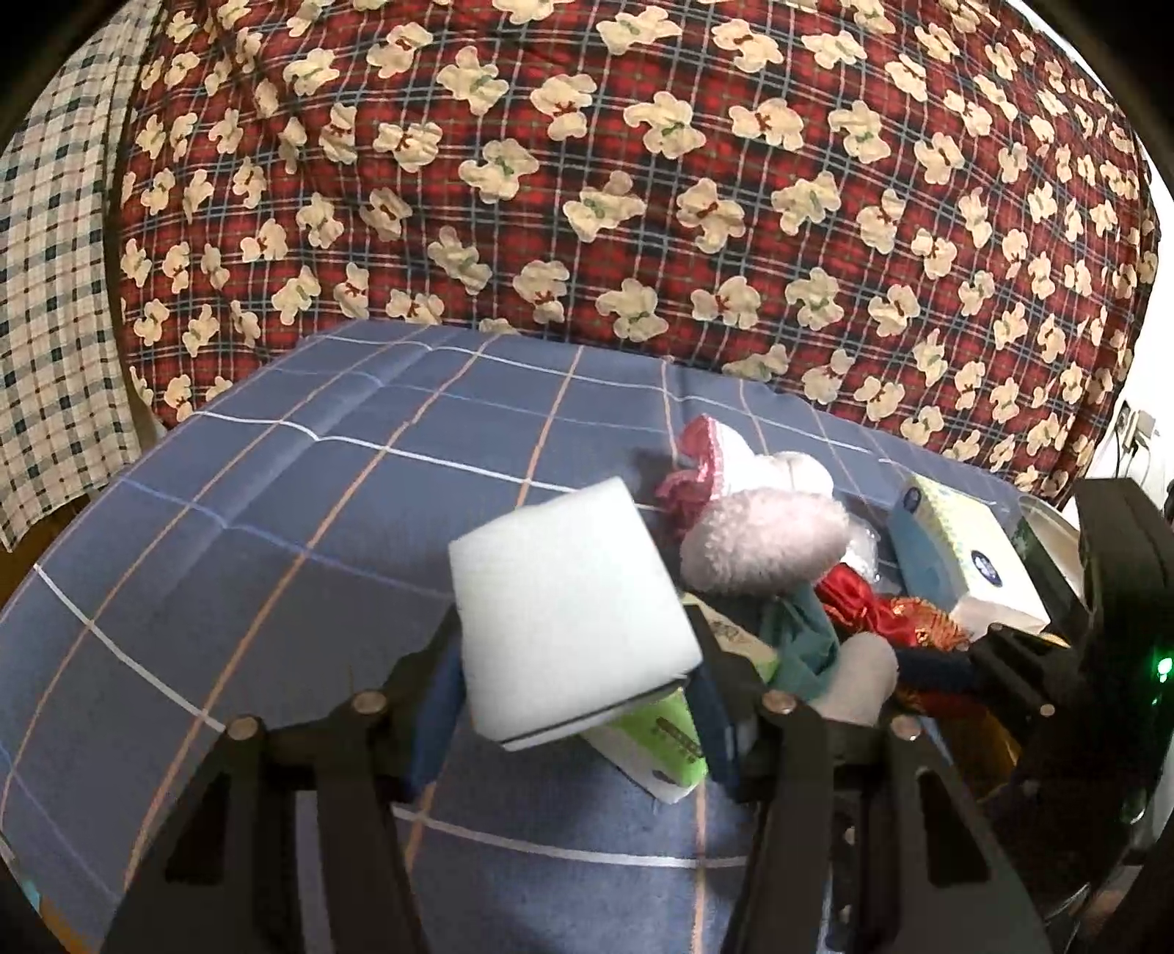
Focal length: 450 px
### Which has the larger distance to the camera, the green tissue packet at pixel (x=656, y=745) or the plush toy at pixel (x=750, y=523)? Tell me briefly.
The plush toy is further away.

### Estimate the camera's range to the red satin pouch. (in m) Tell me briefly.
Around 0.186 m.

